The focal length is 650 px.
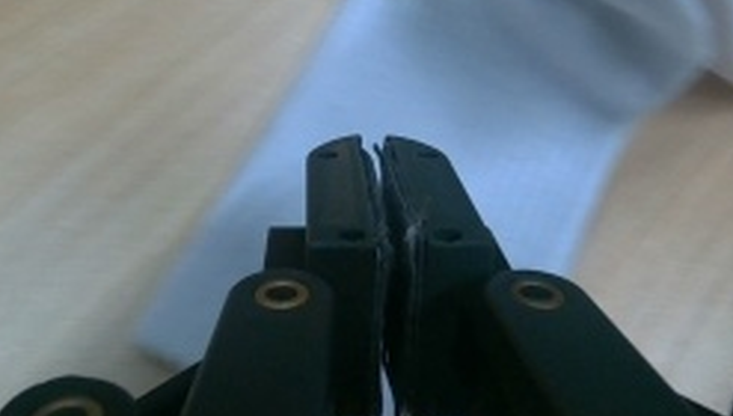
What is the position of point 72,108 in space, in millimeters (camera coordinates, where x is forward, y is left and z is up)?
(136, 65, 22)

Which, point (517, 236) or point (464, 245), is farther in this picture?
point (517, 236)

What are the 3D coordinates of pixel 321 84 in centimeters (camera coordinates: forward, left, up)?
(14.9, 1.1, 2.9)

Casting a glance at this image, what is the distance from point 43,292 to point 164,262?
0.024 m

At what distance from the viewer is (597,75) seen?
15.9 cm

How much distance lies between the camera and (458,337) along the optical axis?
81 mm

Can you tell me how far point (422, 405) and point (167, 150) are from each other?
83mm

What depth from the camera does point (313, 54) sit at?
152mm

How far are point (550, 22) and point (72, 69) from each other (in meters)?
0.114

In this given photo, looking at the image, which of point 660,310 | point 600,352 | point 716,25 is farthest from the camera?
point 716,25

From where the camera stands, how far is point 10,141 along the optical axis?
0.131 meters

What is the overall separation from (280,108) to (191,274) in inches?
1.69

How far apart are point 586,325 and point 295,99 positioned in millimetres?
94

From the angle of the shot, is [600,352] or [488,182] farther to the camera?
[488,182]

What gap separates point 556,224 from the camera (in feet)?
0.477

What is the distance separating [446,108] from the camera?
0.153 meters

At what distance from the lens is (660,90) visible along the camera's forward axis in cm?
16.0

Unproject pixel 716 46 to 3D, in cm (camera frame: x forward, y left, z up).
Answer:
(16.5, -8.6, 4.0)

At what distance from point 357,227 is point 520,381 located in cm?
2.8

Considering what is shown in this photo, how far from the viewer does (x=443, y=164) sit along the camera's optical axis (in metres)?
0.099

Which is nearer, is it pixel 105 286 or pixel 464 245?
pixel 464 245

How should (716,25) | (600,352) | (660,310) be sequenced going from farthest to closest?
(716,25), (660,310), (600,352)

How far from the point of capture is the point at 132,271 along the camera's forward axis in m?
0.127
